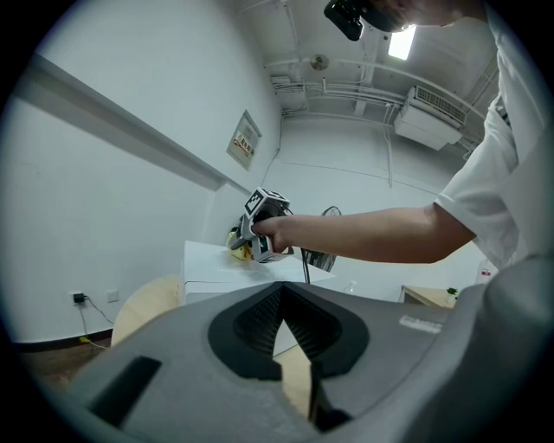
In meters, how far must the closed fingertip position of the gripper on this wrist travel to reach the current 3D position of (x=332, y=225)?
0.141

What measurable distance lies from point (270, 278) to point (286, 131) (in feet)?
7.790

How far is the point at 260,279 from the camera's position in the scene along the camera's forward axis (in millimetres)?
275

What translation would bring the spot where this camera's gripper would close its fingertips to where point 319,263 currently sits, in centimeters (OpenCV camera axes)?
(38.0, 37.7, 112.2)

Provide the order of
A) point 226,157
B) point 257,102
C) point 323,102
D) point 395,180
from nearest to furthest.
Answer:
point 226,157 < point 257,102 < point 395,180 < point 323,102

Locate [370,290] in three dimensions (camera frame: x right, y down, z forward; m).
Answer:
(1.175, 0.917, 1.388)

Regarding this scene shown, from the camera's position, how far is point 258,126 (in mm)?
1428

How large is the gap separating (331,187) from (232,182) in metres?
1.291

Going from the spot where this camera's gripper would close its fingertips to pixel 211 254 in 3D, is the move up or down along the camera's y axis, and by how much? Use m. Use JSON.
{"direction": "down", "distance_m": 0.046}

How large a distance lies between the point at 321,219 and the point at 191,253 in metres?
0.324

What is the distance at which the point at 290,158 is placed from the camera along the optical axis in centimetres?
192.9

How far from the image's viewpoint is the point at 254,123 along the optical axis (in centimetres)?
134.2

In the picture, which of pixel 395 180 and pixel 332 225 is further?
pixel 395 180

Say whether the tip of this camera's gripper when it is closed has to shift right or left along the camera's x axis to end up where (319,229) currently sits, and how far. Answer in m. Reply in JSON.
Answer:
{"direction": "right", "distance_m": 0.062}

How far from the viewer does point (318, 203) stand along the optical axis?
1740 millimetres

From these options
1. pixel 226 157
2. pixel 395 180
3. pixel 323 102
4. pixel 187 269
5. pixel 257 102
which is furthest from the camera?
pixel 323 102

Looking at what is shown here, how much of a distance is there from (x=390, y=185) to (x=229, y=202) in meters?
2.153

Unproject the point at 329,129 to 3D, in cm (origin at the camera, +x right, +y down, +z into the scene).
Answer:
(79.3, -148.0, 181.1)

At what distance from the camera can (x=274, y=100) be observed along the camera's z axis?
5.153ft

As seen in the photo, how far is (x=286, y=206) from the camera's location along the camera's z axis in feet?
1.019

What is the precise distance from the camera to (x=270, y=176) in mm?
1969

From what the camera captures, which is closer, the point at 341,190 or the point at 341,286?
the point at 341,286

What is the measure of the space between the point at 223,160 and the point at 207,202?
0.450 m

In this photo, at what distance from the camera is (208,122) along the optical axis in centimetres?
81.7

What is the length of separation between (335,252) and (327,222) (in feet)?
0.177

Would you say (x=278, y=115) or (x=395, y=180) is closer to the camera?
(x=395, y=180)

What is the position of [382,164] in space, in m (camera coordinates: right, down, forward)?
(1.497, -0.817, 1.565)
